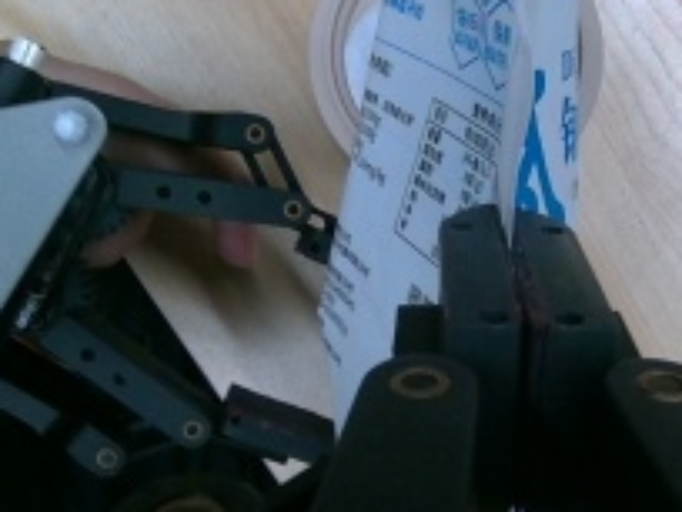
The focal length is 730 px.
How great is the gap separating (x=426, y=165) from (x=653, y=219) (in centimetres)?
16.3

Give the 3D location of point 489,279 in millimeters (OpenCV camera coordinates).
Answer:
(19, 3, 90)

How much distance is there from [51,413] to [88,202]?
0.05m

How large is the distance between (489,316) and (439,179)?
0.240 ft

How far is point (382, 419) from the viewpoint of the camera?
0.07 meters

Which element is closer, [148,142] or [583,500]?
[583,500]

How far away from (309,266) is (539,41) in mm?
190

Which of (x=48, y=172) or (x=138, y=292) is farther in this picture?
(x=138, y=292)

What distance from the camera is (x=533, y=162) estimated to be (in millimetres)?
121

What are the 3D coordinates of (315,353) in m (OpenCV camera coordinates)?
(-0.009, 0.038, 0.293)

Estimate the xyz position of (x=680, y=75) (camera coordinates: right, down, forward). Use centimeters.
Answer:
(13.6, -7.2, 27.4)

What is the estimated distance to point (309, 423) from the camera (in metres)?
0.22

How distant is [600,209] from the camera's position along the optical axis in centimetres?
28.0

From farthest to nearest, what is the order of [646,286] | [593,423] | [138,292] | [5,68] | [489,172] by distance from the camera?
[138,292] > [646,286] > [5,68] > [489,172] > [593,423]

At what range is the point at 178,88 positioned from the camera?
0.968 feet

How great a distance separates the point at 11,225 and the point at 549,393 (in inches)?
4.44

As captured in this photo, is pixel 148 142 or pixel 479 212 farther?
pixel 148 142

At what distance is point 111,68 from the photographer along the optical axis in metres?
0.30

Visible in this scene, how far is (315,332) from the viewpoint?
0.961ft

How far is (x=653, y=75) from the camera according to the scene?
0.28 metres

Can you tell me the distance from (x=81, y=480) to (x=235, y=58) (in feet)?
0.63

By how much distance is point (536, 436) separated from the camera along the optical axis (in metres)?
0.08

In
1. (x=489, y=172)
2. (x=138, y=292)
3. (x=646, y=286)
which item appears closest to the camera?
(x=489, y=172)
